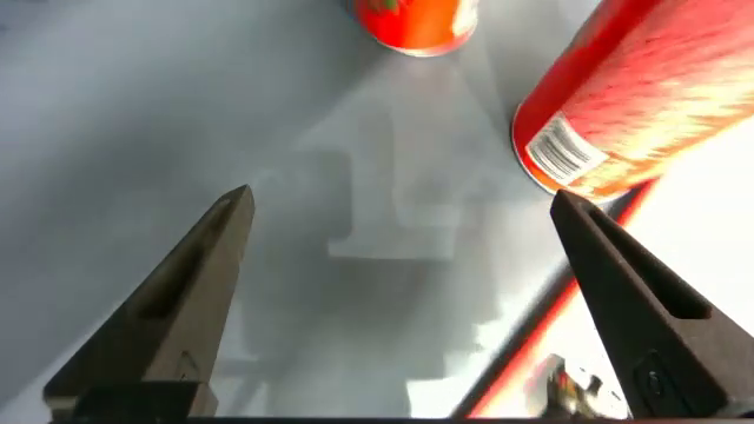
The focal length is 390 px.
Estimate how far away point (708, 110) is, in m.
0.114
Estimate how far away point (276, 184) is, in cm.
19.1
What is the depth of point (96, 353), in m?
0.069
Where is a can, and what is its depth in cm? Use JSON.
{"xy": [422, 27], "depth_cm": 18.8}
